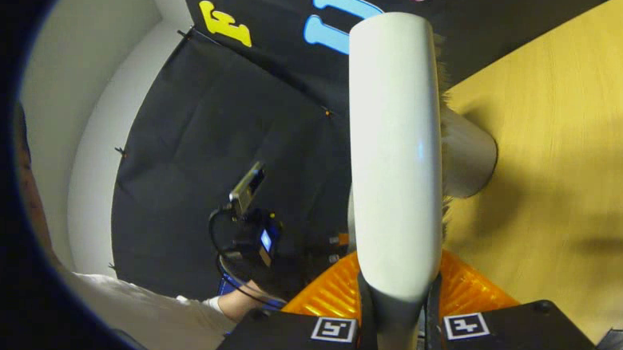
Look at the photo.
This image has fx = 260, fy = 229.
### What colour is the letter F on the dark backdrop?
The letter F is yellow.

### How much distance separates the camera from the spot at pixel 394,154 (cm)? No need to be exact. Reply in plain English.
The depth of the spot at pixel 394,154 is 9 cm.

### i need the depth for pixel 194,203
Use cm. No need to be exact. Reply in plain English.
Seen from the camera, pixel 194,203 lies at a depth of 131 cm.

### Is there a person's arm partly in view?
Yes, part of a person's arm can be seen at the lower left.

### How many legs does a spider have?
Eight legs

### If I'm looking through this camera, how far away is pixel 449,287 (cm)? No need to be exact. Reply in plain English.
The depth at pixel 449,287 is 8 cm.

### pixel 435,143 further than 5 cm from cam
yep

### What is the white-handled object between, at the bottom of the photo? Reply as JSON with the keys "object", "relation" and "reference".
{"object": "white-handled object", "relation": "between", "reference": "gripper fingers"}

